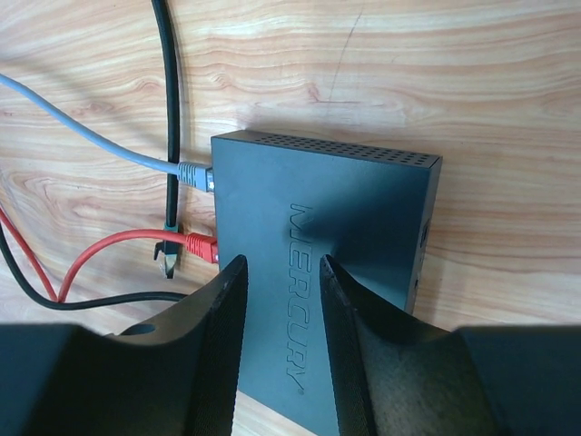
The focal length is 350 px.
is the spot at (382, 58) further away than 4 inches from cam yes
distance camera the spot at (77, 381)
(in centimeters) 4 centimeters
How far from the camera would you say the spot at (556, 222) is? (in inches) 5 inches
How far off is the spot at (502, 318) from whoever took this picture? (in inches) 6 inches
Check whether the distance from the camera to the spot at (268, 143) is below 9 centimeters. no
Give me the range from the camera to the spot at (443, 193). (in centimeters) 14 centimeters
